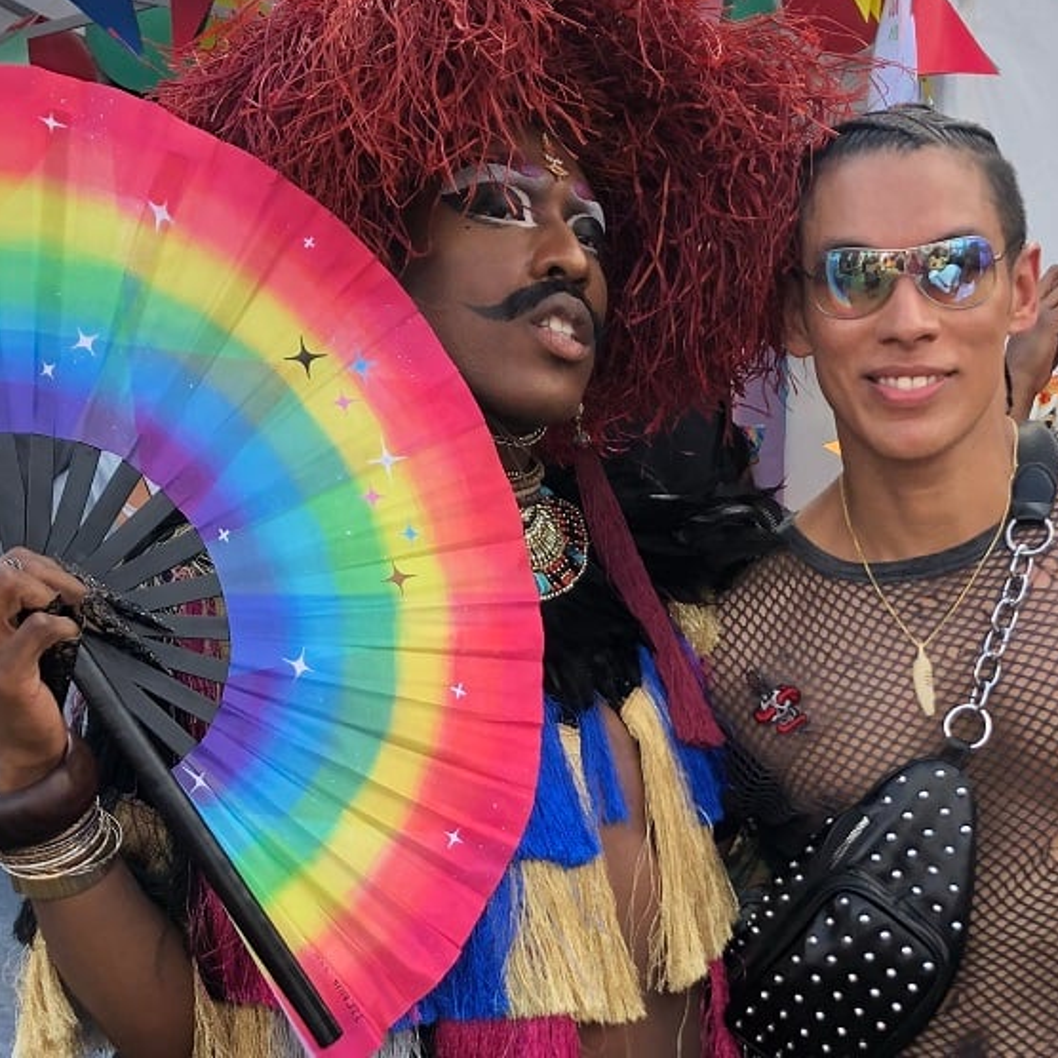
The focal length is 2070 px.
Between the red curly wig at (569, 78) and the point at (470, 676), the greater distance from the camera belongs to the red curly wig at (569, 78).
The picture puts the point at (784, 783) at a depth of 1.5 m.
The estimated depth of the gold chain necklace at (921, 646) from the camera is 1.5 m.
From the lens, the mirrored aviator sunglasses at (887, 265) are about 1.5 m away.
